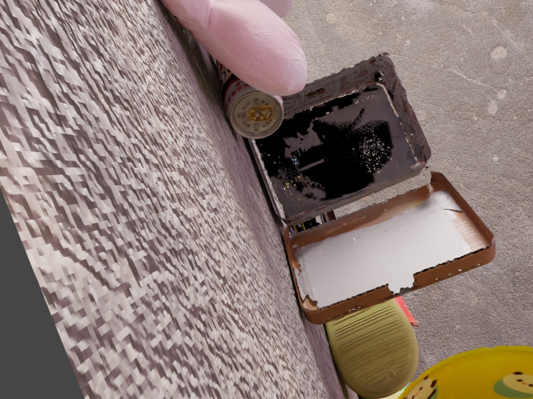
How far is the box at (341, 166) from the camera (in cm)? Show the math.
Endpoints: (324, 76), (404, 294)
Actual size ≈ 23.9 cm
Size in pixels = √((404 − 324)² + (294 − 76)²) = 232 px
Focal length ≈ 510 px
Depth = focal length × actual size ÷ size in pixels = 510 × 23.9 ÷ 232 = 52.5 cm
